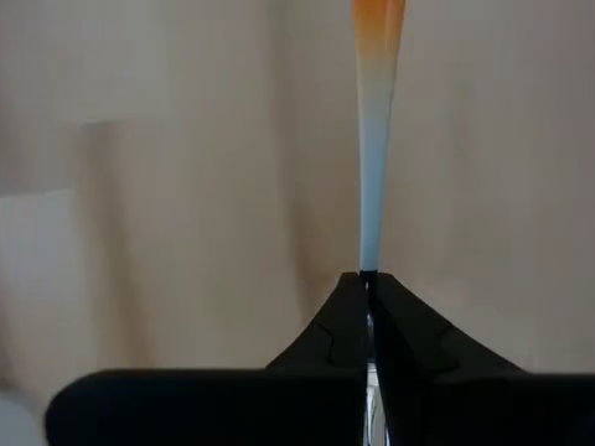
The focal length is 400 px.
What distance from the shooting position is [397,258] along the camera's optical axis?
158 millimetres

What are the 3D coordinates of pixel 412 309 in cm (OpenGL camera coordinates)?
(2.3, -1.7, -7.9)

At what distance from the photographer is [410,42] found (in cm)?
14.8

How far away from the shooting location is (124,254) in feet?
0.58

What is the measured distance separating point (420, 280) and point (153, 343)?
4.58 inches

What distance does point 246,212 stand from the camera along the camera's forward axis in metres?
0.17

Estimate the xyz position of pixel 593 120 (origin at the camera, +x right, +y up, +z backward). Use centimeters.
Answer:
(11.2, 3.9, -14.0)

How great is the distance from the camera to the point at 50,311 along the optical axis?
184 millimetres

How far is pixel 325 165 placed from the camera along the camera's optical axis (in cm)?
15.8

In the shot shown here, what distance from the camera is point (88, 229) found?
17.7 cm

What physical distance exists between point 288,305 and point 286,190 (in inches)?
1.86

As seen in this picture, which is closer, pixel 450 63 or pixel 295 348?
pixel 295 348

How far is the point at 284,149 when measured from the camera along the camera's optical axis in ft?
0.53

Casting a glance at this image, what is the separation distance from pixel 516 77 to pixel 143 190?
15.4cm

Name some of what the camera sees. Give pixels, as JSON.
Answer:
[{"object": "orange-handled utensil", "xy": [371, 138]}]

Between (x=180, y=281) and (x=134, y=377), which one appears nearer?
(x=134, y=377)

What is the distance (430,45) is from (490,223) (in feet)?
0.24

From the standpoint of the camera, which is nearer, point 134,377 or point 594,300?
point 134,377
